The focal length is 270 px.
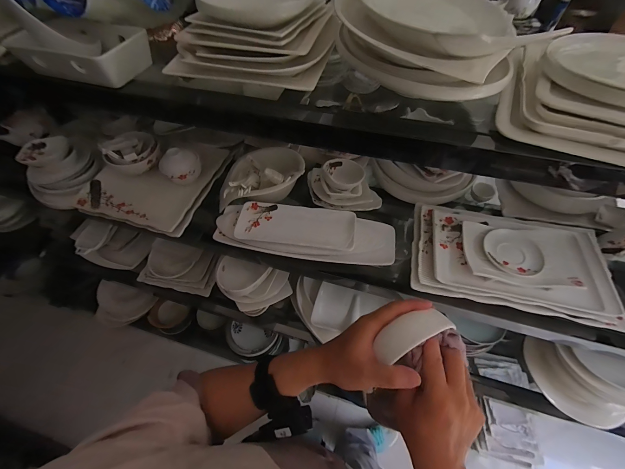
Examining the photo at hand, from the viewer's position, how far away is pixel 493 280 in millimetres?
571

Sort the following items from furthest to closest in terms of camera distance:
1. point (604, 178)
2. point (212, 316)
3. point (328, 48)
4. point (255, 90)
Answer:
1. point (604, 178)
2. point (212, 316)
3. point (255, 90)
4. point (328, 48)

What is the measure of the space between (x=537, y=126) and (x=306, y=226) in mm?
475

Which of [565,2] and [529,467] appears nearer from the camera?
[529,467]

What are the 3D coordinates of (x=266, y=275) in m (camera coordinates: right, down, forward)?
(-0.147, 0.132, 0.860)

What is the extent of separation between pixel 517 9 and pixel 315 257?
1827 millimetres

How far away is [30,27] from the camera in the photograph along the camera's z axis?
464mm

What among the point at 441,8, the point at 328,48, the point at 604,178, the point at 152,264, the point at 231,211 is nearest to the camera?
the point at 441,8

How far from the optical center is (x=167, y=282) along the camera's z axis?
1.023m

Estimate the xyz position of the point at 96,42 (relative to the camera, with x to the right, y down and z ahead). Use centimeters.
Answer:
(-43.8, -39.0, 54.2)

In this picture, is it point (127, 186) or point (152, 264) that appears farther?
point (152, 264)

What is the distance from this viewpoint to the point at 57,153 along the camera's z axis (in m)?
0.807

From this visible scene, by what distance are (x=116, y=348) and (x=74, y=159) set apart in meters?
1.350

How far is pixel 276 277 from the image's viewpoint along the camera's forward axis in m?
0.881

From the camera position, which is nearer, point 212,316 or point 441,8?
point 441,8

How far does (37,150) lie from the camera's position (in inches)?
33.22

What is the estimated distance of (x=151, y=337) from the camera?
1.662 metres

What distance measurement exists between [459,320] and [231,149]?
0.920 metres

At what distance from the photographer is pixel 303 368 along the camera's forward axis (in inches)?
13.70

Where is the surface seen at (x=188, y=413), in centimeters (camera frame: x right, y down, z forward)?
(-15.0, 21.6, 32.2)

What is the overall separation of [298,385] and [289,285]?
56.6 cm

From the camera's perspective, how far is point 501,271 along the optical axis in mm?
575

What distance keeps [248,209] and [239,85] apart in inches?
15.82
